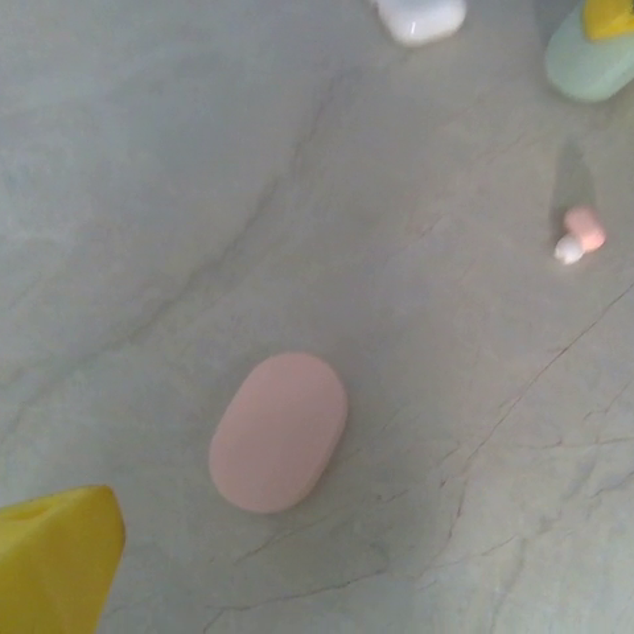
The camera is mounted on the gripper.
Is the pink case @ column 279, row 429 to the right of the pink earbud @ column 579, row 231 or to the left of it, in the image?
left
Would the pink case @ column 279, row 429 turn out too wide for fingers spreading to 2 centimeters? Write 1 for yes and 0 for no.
1
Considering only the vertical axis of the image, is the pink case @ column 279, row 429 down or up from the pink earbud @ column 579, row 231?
down
